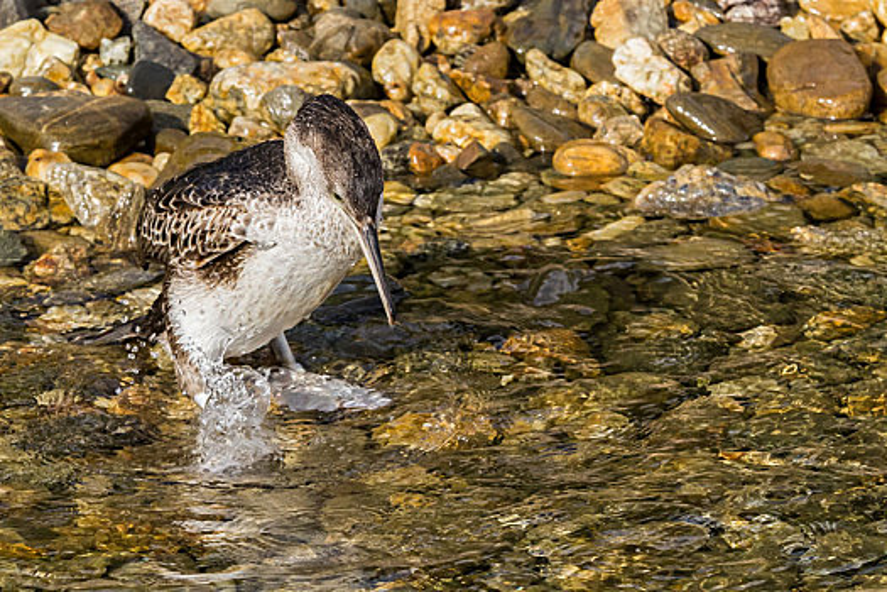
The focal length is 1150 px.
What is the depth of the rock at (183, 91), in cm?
1075.8
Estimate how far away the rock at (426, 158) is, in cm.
980.5
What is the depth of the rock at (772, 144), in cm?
973.4
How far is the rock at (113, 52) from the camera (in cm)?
1124.2
